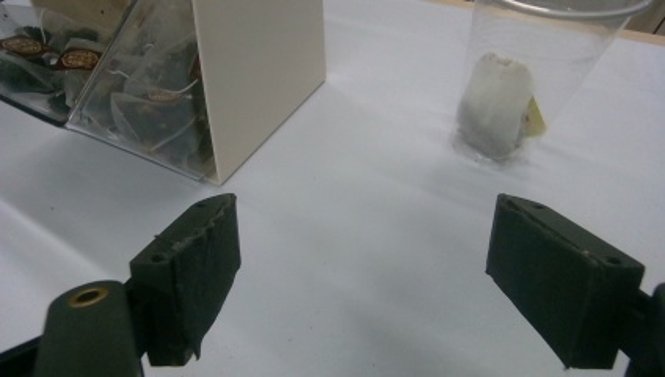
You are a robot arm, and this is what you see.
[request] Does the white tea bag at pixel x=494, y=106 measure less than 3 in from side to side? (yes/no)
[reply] Yes
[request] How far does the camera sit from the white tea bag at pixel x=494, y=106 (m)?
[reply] 0.177 m
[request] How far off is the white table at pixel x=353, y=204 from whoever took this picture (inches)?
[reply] 7.5 in
